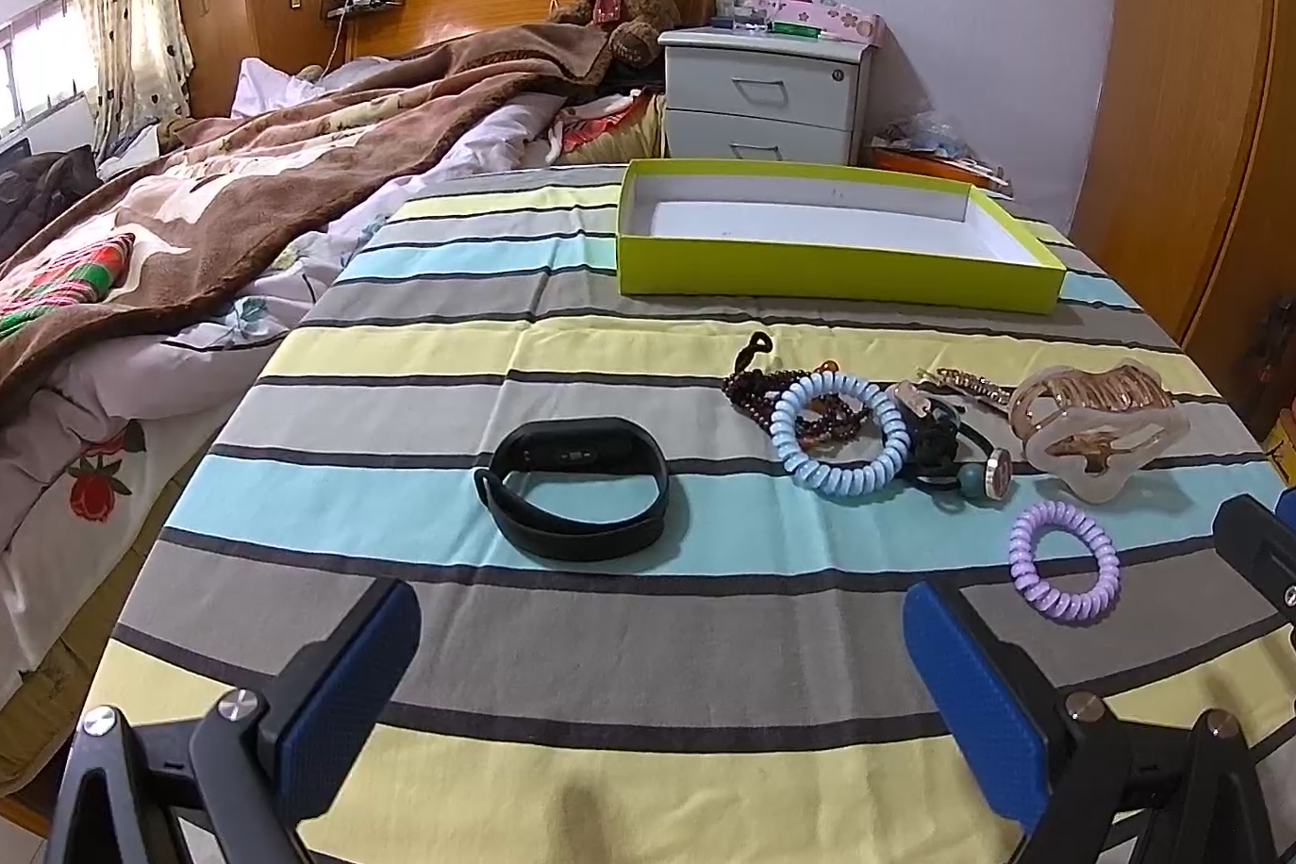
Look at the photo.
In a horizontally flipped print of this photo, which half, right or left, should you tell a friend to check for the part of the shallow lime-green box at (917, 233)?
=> left
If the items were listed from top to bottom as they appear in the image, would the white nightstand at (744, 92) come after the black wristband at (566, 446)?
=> no
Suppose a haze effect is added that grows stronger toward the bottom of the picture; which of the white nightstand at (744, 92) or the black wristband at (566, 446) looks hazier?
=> the black wristband
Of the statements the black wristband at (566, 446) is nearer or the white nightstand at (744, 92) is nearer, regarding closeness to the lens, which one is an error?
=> the white nightstand is nearer
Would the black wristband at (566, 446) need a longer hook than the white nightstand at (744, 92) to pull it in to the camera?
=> no
